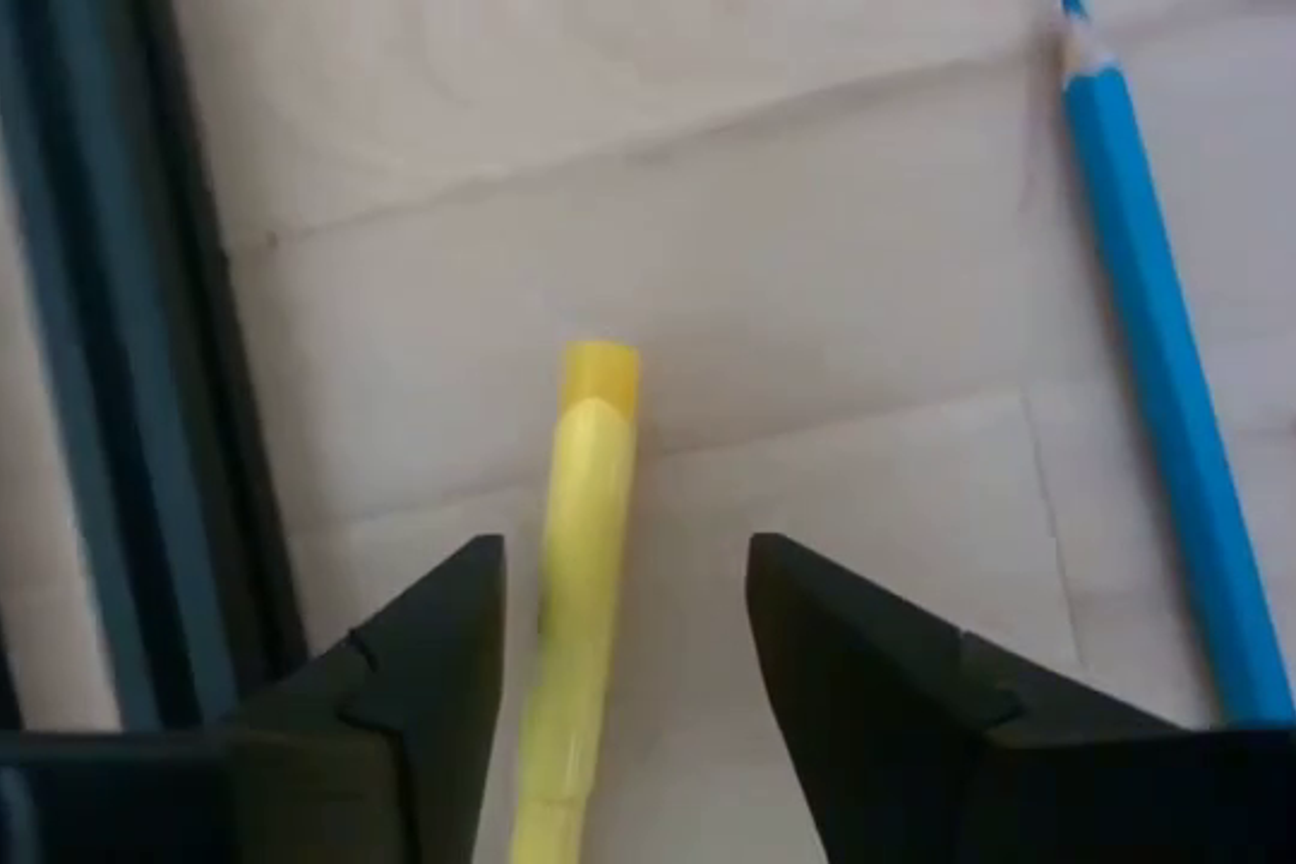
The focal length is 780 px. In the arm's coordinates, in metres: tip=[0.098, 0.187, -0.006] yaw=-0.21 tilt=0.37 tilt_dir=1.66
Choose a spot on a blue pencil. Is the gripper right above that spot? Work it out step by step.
Blue pencil: pixel (1158, 361)
Spot straight below the gripper: (635, 574)
Offset right in the image ≈ 0.068 m
Offset up in the image ≈ 0.029 m
Image right, in the arm's axes = (cos(yaw), sin(yaw)) = (cos(-0.21), sin(-0.21)) = (0.978, -0.208)
Image up, in the arm's axes = (-sin(yaw), cos(yaw)) = (0.208, 0.978)
Move = offset right × image right + offset up × image up = 0.068 × (0.978, -0.208) + 0.029 × (0.208, 0.978) = (0.073, 0.014) m
Target = tip + move = (0.098, 0.187) + (0.073, 0.014) = (0.171, 0.201) m
Distance to move = √(0.073² + 0.014²) = 0.074 m
Lined up (within 0.02 m)? 0.074 ≥ 0.02, so no
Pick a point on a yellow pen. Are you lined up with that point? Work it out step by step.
Yellow pen: pixel (579, 577)
Spot straight below the gripper: (635, 574)
Offset right in the image ≈ -0.007 m
Offset up in the image ≈ 0.000 m
Image right, in the arm's axes = (cos(yaw), sin(yaw)) = (cos(-0.21), sin(-0.21)) = (0.978, -0.208)
Image up, in the arm's axes = (-sin(yaw), cos(yaw)) = (0.208, 0.978)
Move = offset right × image right + offset up × image up = -0.007 × (0.978, -0.208) + 0.000 × (0.208, 0.978) = (-0.007, 0.001) m
Target = tip + move = (0.098, 0.187) + (-0.007, 0.001) = (0.091, 0.188) m
Distance to move = √((-0.007)² + 0.001²) = 0.007 m
Lined up (within 0.02 m)? 0.007 < 0.02, so yes
